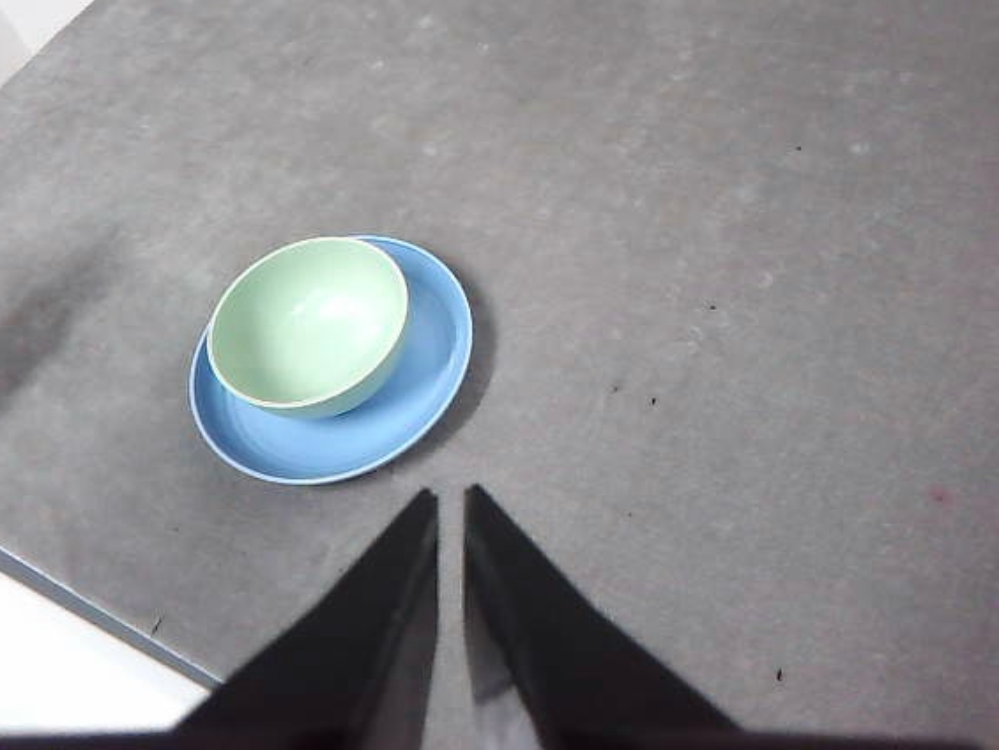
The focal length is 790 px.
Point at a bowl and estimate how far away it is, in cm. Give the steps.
Pixel: (310, 324)
Edges: (211, 327), (404, 327)
Size in pixels = 404 − 211 = 193 px
True size ≈ 13.0 cm
Depth = focal length × true size ÷ size in pixels = 790 × 13.0 ÷ 193 = 53.2 cm
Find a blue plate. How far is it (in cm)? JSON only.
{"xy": [285, 450], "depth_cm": 52.7}
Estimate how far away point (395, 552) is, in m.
0.098
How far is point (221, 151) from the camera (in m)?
0.726
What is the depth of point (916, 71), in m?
0.611
